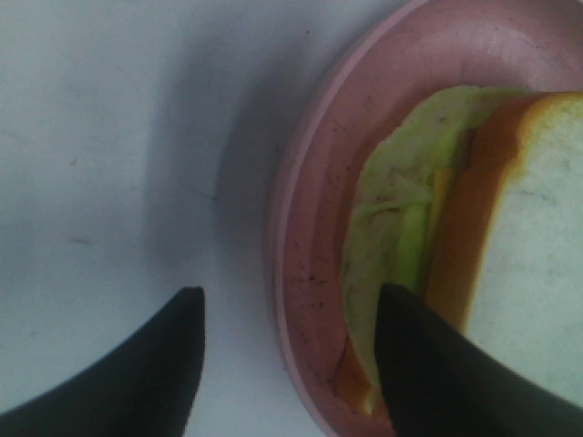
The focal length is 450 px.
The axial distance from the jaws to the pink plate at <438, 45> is 8.7 cm.
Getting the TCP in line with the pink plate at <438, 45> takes 6.0 cm to the right and 6.5 cm up.
